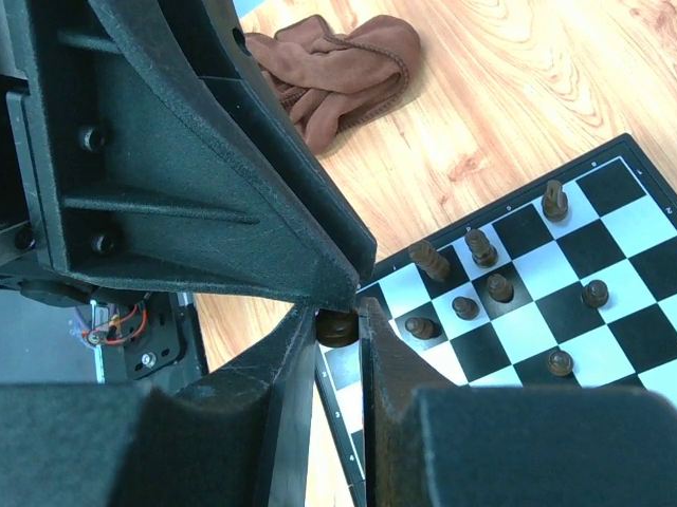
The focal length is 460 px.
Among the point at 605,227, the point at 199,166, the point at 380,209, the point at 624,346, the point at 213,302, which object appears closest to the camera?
the point at 199,166

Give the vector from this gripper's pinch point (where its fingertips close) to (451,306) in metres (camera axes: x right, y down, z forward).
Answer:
(0.080, 0.019, 0.172)

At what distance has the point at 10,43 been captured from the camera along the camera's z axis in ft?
0.341

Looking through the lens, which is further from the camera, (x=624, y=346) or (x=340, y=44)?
(x=340, y=44)

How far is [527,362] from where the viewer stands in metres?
0.290

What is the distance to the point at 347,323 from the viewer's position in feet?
0.386

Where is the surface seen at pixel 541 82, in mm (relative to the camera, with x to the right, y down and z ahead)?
(162, -136, 353)

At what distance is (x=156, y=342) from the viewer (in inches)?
17.64

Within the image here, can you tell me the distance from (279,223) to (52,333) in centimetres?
52.7

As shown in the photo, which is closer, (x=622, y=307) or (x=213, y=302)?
(x=622, y=307)

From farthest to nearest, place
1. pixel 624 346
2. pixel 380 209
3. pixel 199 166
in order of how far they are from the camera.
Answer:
pixel 380 209 → pixel 624 346 → pixel 199 166

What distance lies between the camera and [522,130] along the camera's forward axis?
13.77 inches

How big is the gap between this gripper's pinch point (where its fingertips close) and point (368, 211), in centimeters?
25.0

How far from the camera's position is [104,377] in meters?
0.471

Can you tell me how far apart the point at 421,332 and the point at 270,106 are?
22.2 centimetres

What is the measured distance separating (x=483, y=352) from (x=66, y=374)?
1.467 ft

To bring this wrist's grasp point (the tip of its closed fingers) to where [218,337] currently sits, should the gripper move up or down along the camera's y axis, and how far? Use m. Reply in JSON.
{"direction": "down", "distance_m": 0.059}

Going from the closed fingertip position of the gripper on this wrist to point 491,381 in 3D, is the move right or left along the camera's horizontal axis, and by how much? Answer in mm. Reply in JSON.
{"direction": "right", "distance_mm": 101}

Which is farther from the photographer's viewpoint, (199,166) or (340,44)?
(340,44)

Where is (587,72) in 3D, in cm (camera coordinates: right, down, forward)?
(19.2, -14.0, 33.8)

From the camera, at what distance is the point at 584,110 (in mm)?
332

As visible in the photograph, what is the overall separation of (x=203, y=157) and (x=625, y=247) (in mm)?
274

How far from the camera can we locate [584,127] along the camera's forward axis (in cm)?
32.9

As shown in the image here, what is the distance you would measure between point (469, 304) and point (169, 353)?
0.940ft

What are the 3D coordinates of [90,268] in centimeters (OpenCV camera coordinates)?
(-6.8, 0.4, 12.8)

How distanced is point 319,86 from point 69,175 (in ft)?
1.052

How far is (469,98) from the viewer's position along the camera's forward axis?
0.378 m
